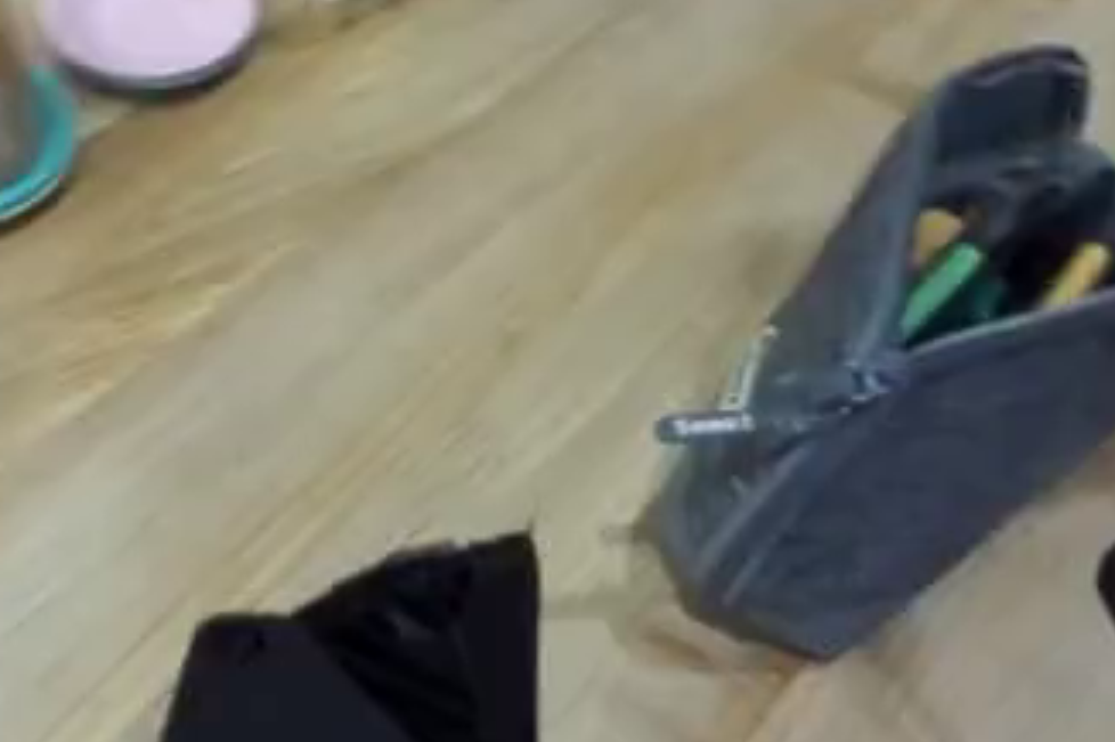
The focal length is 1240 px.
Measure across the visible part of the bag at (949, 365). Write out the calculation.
True size: about 10.7 cm
Edges: (828, 244), (1060, 476)
Apparent size = sqrt((1060 - 828)^2 + (476 - 244)^2) = 328 px
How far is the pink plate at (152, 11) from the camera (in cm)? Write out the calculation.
True size: about 8.0 cm
Edges: (39, 10), (258, 10)
Apparent size = 258 - 39 = 219 px
Depth = focal length * true size / apparent size = 1240 * 8.0 / 219 = 45.3 cm
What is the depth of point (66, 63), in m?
0.468
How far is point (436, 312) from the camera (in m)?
0.437
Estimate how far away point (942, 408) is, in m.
0.347
